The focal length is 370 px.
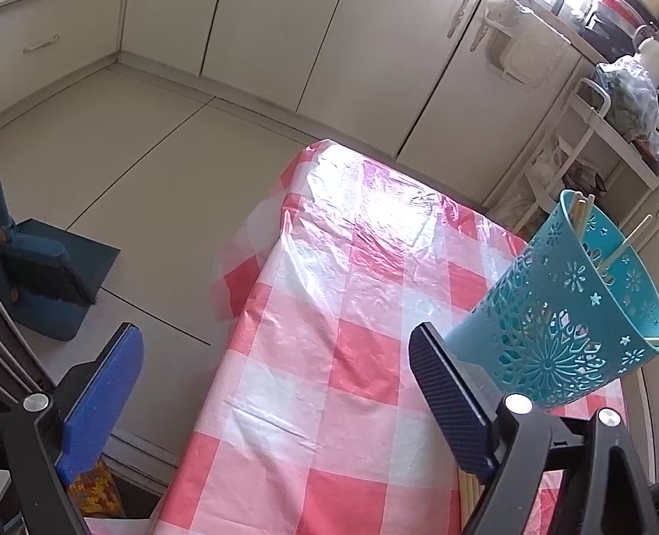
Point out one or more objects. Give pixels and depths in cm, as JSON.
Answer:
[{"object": "basket", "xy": [568, 311], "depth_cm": 16.8}]

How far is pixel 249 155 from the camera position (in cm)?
104.8

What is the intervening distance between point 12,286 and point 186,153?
652 millimetres

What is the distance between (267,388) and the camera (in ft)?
0.703

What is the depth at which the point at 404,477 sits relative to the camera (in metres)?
0.213

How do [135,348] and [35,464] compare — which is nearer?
[35,464]

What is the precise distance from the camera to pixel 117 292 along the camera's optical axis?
64.0 cm

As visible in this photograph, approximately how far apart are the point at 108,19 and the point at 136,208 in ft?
2.525

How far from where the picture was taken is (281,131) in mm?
1195

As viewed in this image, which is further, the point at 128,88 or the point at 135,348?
the point at 128,88

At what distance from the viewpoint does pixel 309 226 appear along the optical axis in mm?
313

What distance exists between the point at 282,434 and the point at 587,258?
7.60 inches

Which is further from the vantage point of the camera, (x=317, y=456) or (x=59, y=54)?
(x=59, y=54)

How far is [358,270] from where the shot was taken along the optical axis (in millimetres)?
308

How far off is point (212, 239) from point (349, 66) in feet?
2.202

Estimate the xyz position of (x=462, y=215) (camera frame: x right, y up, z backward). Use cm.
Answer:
(16.8, 6.1, -43.7)

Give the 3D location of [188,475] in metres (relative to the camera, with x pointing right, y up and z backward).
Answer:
(-0.069, -0.113, -0.161)

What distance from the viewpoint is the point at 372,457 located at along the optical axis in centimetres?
21.4
